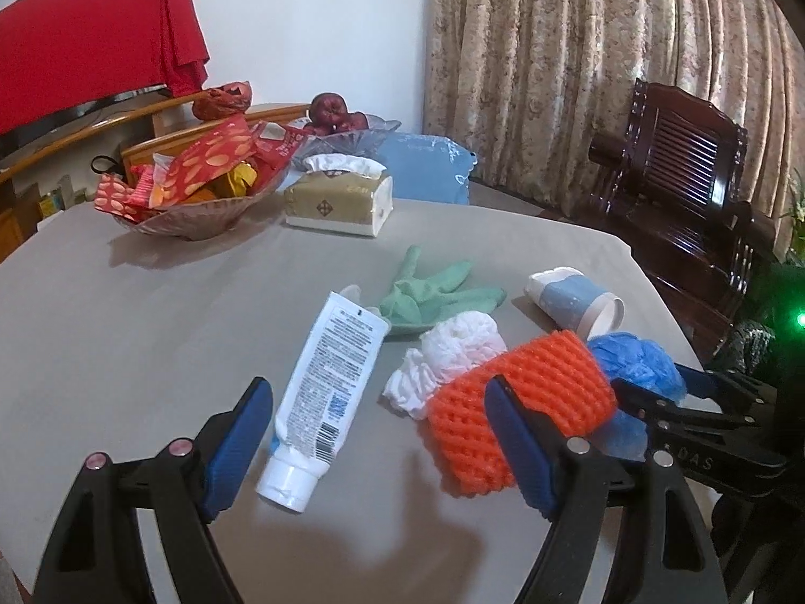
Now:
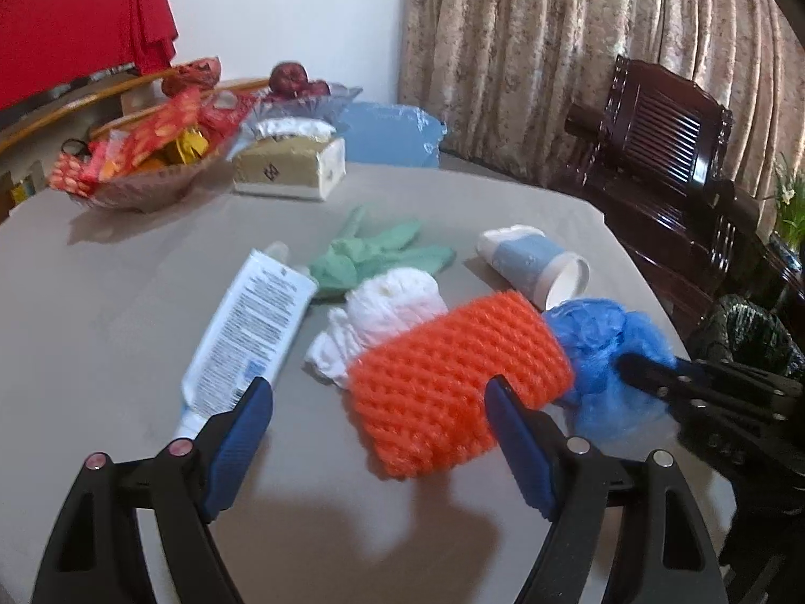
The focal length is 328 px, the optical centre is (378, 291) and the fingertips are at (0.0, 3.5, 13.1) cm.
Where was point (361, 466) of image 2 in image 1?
[436, 487]
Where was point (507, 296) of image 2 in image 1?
[563, 335]
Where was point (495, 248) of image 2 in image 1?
[542, 289]
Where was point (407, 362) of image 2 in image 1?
[480, 396]
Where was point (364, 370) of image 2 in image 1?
[442, 403]
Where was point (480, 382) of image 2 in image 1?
[542, 411]
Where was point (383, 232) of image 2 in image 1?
[439, 273]
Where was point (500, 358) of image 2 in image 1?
[559, 391]
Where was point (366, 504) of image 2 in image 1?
[441, 520]
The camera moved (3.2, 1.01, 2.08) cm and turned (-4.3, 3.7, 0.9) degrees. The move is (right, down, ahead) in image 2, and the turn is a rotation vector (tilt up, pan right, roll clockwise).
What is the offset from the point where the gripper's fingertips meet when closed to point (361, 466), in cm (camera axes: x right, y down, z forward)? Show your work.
Same point in image 1: (436, 487)
Lens distortion: too large to triangulate
Depth by eye ≈ 14.4 cm
Right of the camera ≈ -0.8 cm
Down from the camera ≈ 8.6 cm
From the fingertips = (right, down, depth) - fingertips = (-0.8, 8.6, 14.4) - (0.0, 3.5, 13.1) = (-0.8, 5.1, 1.3) cm
Would the fingertips close on that exact spot? no
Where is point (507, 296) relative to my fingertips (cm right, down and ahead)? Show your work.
Same point in image 1: (563, 335)
Lens distortion: too large to triangulate
Depth by eye ≈ 16.2 cm
Right of the camera ≈ 6.7 cm
Down from the camera ≈ 0.3 cm
From the fingertips = (right, down, depth) - fingertips = (6.7, 0.3, 16.2) - (0.0, 3.5, 13.1) = (6.7, -3.2, 3.1) cm
Would the fingertips close on that exact spot? no
